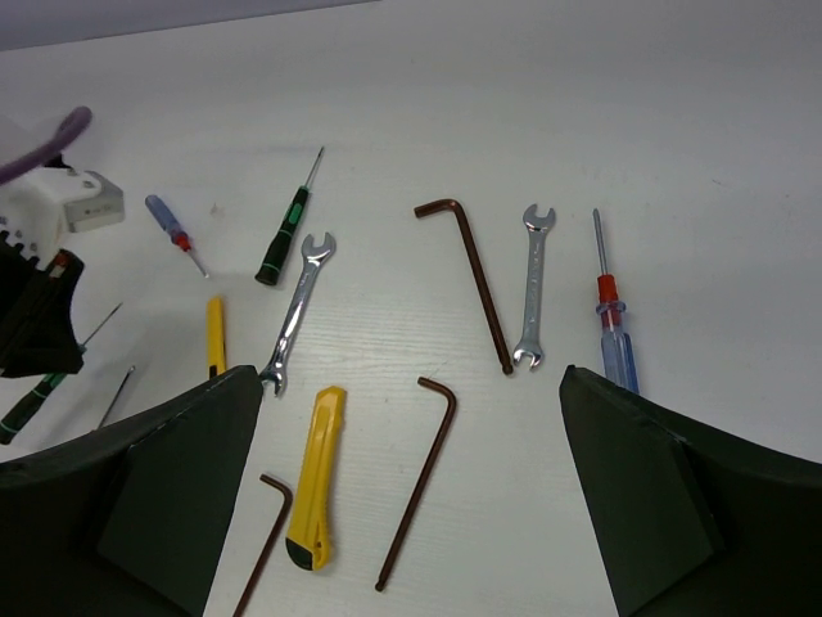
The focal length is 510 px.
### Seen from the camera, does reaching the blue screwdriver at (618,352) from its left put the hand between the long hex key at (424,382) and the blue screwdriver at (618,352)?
yes

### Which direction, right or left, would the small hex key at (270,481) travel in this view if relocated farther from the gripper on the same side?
left

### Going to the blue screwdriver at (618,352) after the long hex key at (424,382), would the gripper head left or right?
right

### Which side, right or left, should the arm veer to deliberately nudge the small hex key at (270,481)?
left

